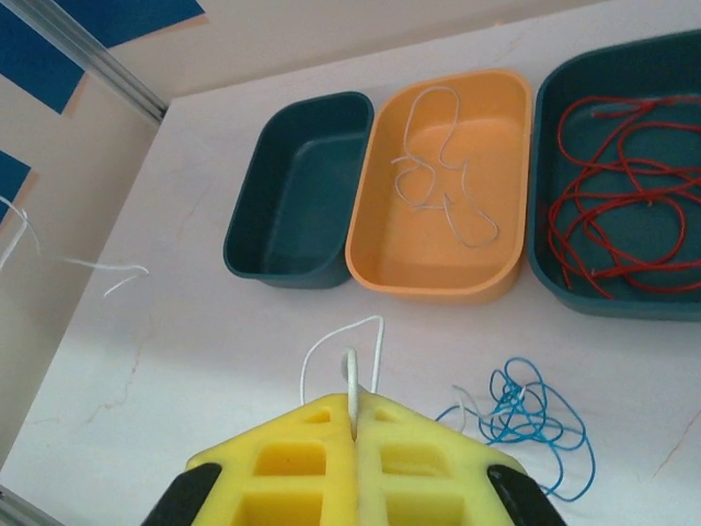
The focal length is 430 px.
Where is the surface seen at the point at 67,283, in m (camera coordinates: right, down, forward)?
(-0.495, 0.036, 0.751)

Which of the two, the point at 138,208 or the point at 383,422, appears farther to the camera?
the point at 138,208

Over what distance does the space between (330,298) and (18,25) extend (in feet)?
2.242

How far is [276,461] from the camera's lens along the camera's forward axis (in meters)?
0.073

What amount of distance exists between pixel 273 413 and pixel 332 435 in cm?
41.5

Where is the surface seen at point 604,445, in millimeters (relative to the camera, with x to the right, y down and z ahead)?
(192, 137, 320)

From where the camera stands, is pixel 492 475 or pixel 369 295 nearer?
pixel 492 475

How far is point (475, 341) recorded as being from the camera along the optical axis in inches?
15.51

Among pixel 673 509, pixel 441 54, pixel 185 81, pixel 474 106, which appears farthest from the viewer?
pixel 185 81

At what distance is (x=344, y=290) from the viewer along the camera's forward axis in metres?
0.481

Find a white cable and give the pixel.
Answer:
[440, 181]

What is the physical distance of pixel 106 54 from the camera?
0.771 m

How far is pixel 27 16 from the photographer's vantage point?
2.253ft

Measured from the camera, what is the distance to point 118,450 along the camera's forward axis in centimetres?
53.5

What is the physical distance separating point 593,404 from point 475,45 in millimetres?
441

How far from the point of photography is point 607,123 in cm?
41.7

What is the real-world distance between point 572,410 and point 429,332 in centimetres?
13.5

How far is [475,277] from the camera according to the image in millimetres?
414
